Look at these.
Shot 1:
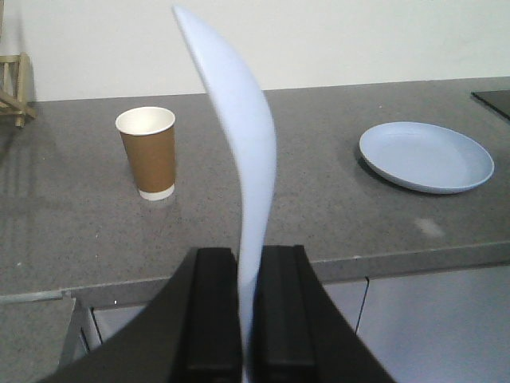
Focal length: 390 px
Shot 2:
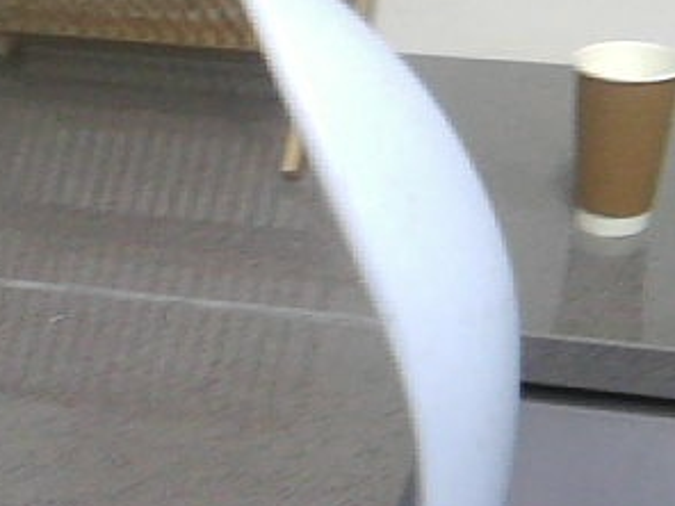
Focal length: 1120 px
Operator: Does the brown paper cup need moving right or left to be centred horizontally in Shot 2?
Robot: left
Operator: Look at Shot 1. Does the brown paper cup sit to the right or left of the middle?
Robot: left
